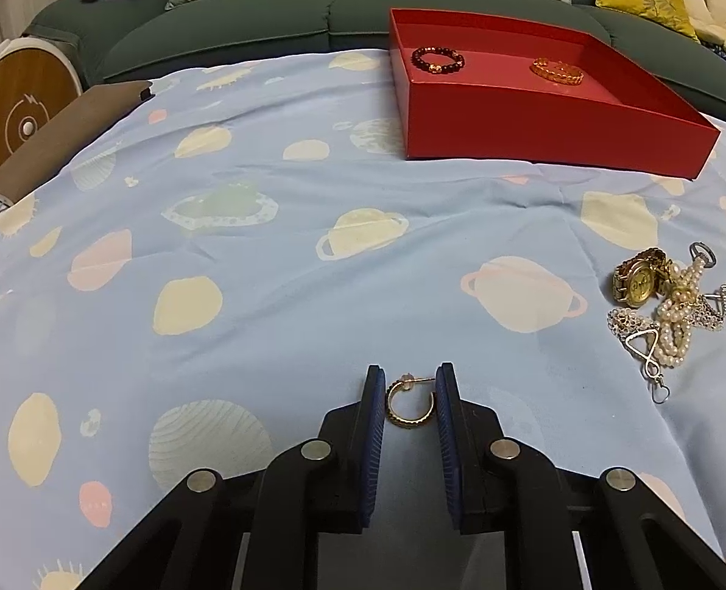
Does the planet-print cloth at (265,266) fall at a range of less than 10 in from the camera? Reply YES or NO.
YES
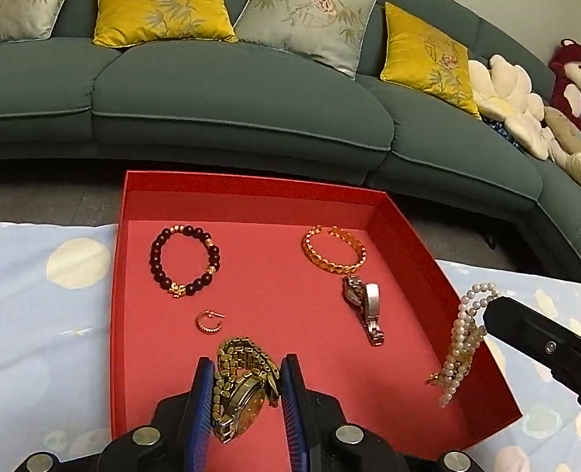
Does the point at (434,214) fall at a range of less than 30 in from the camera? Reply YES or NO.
NO
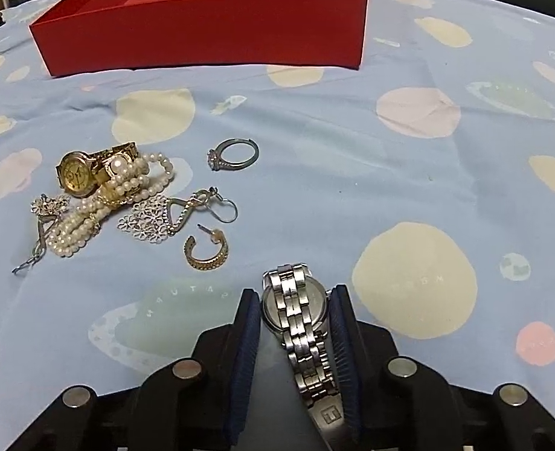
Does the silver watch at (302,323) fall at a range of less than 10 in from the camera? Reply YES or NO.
YES
